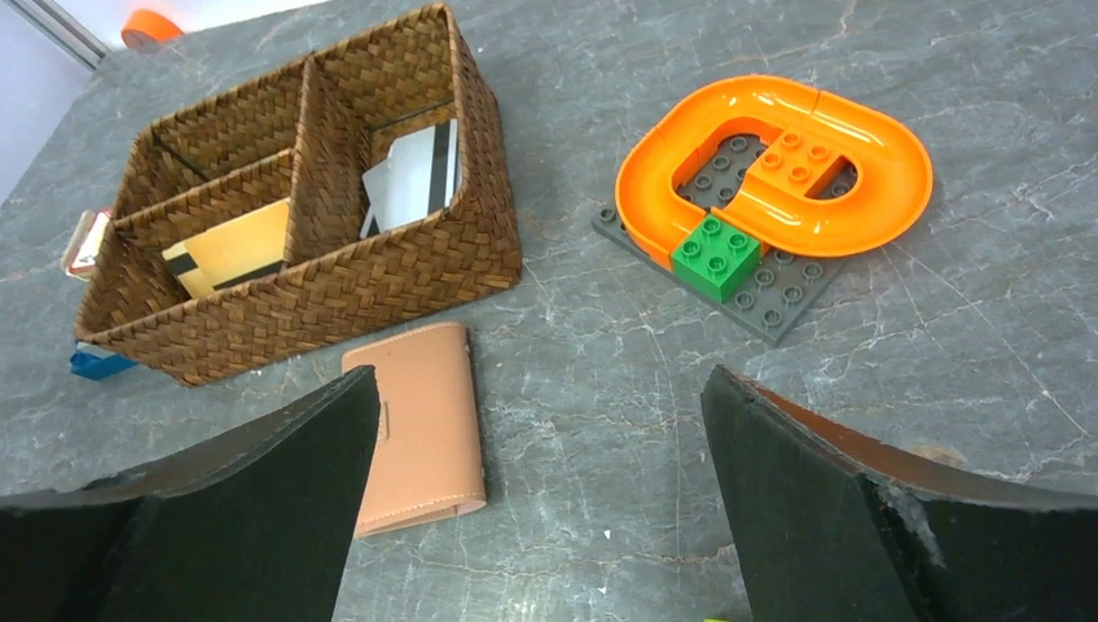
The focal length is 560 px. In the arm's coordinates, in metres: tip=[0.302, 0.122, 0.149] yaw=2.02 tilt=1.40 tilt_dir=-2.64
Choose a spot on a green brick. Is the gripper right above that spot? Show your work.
Green brick: at (715, 258)
Where the gripper would land: (633, 485)
Error right in the image ≈ 0.054 m
Error up in the image ≈ 0.097 m
Image right, in the arm's axes = (cos(yaw), sin(yaw)) = (cos(2.02), sin(2.02)) = (-0.434, 0.901)
Image up, in the arm's axes = (-sin(yaw), cos(yaw)) = (-0.901, -0.434)
Move = error right × image right + error up × image up = 0.054 × (-0.434, 0.901) + 0.097 × (-0.901, -0.434) = (-0.111, 0.007) m
Target = tip + move = (0.302, 0.122) + (-0.111, 0.007) = (0.191, 0.129) m
Distance to move = √((-0.111)² + 0.007²) = 0.111 m
Lined up (within 0.02 m)? 0.111 ≥ 0.02, so no
